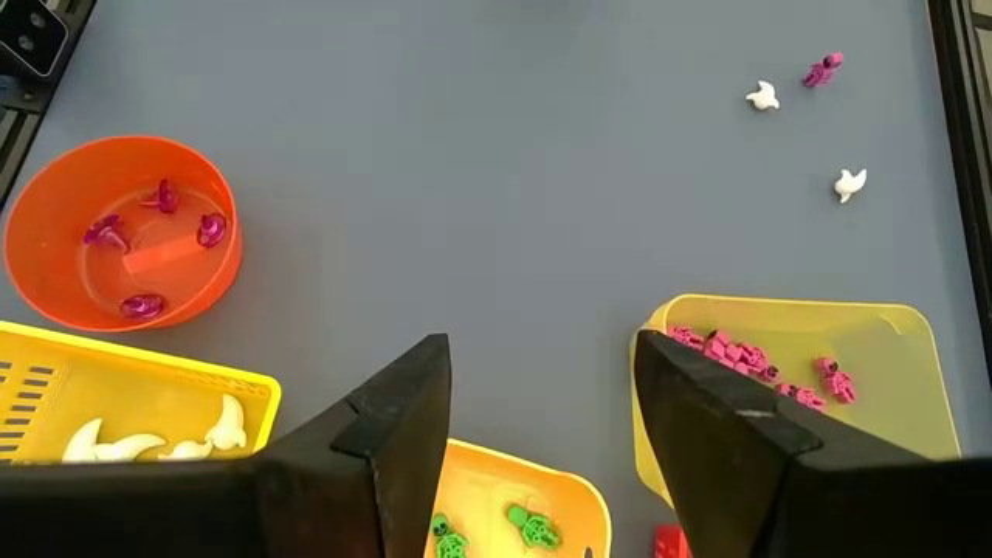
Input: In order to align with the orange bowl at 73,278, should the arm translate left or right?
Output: left
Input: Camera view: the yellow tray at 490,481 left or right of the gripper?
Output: left
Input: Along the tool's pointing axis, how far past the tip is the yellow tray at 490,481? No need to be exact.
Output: around 0.15 meters
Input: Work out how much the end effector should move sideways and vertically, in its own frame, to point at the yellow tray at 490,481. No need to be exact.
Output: left by 0.01 meters, down by 0.17 meters
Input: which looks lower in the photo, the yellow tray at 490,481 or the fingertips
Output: the yellow tray at 490,481
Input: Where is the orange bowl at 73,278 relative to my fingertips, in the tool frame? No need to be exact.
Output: left by 0.27 meters, down by 0.05 meters, forward by 0.19 meters
